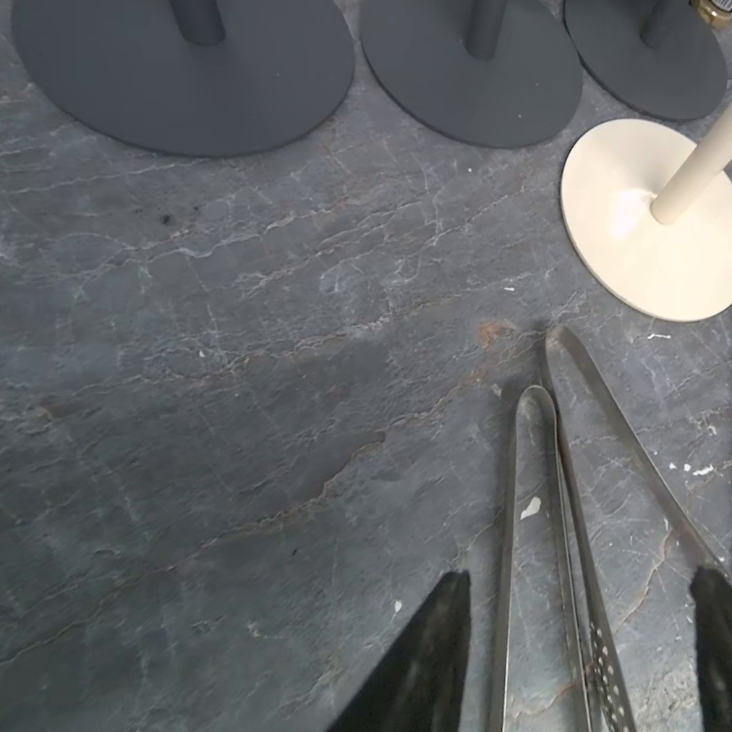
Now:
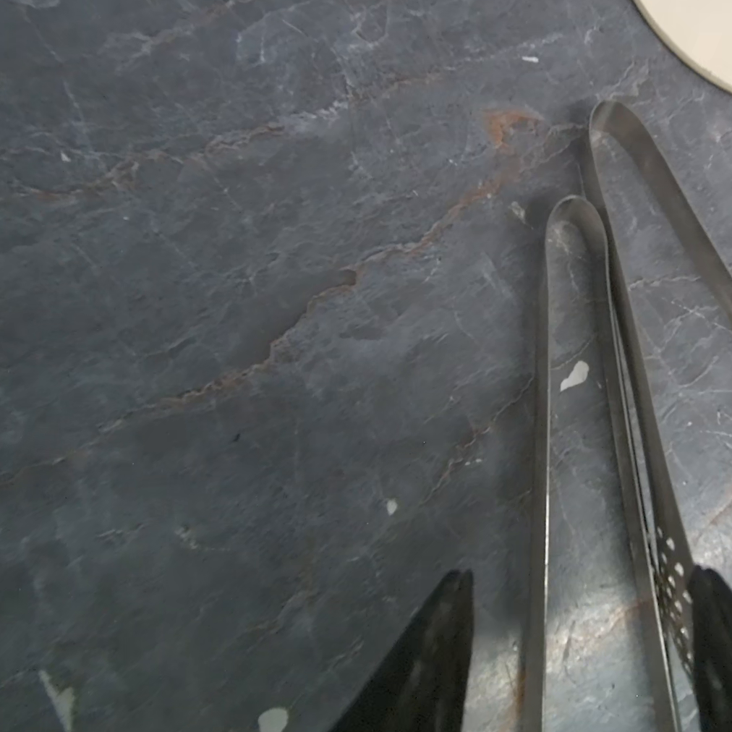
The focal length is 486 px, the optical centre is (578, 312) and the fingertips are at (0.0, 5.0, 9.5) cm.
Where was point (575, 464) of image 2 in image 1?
[529, 574]
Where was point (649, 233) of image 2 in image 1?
[585, 405]
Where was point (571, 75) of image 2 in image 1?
[535, 299]
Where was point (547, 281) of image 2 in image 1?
[515, 439]
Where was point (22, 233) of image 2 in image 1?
[167, 406]
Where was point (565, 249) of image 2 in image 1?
[527, 417]
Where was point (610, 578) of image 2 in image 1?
[551, 664]
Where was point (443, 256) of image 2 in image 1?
[445, 421]
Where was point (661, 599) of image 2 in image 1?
[590, 677]
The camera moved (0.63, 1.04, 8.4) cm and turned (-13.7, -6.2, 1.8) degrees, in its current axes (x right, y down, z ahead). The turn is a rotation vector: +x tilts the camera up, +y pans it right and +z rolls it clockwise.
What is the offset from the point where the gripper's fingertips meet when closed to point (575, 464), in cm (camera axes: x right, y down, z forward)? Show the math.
In image 1: (529, 574)
Lens distortion: small, but non-square pixels can throw off triangulation
Estimated depth ≈ 15.3 cm
Right of the camera ≈ -0.1 cm
Down from the camera ≈ 4.5 cm
From the fingertips = (right, down, depth) - fingertips = (-0.1, 4.5, 15.3) - (0.0, 5.0, 9.5) = (-0.1, -0.5, 5.8) cm
Between the fingers? no
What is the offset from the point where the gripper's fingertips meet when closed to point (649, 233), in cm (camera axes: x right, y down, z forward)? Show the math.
In image 1: (585, 405)
Lens distortion: small, but non-square pixels can throw off triangulation
Estimated depth ≈ 17.2 cm
Right of the camera ≈ 2.5 cm
Down from the camera ≈ -2.6 cm
From the fingertips = (right, down, depth) - fingertips = (2.5, -2.6, 17.2) - (0.0, 5.0, 9.5) = (2.5, -7.6, 7.7) cm
Between the fingers? no
